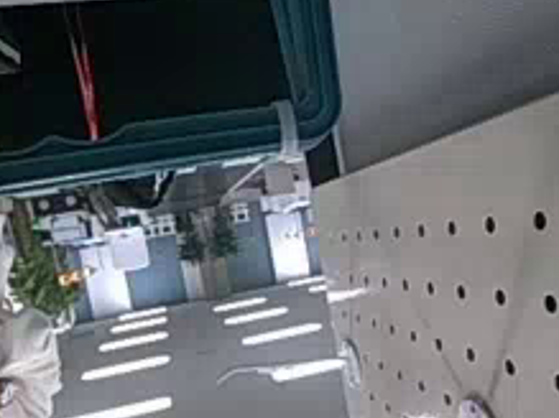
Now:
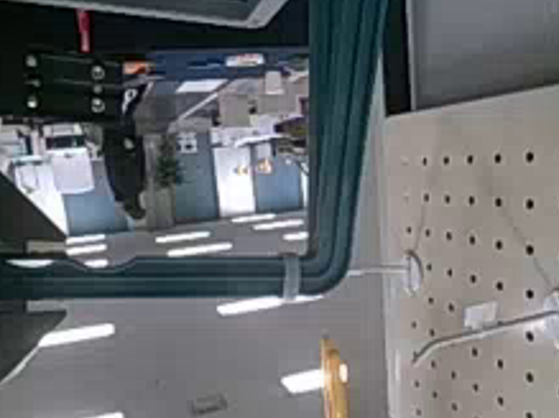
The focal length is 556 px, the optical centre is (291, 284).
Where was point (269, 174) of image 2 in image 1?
[315, 238]
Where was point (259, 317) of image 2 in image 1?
[318, 380]
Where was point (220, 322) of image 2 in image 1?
[277, 388]
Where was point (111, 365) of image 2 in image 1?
out of view
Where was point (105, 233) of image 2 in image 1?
[166, 305]
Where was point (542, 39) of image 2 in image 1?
[431, 88]
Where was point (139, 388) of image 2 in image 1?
out of view
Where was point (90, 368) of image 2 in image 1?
out of view
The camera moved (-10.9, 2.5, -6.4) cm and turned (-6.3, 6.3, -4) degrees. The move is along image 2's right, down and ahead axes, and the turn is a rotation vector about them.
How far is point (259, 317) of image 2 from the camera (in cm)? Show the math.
Match in image 1: (318, 380)
Lens distortion: small
Without the rotation = (318, 380) rotated by (6.3, -6.3, 4) degrees = (252, 318)
Disparity in x = 252 - 259 = -7 px, too small to triangulate
Estimated depth ≈ 457.2 cm
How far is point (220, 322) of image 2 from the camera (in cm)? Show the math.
Match in image 1: (277, 388)
Lens distortion: small
Without the rotation = (277, 388) rotated by (6.3, -6.3, 4) degrees = (211, 323)
Disparity in x = 211 - 220 = -9 px, too small to triangulate
Estimated depth ≈ 453.9 cm
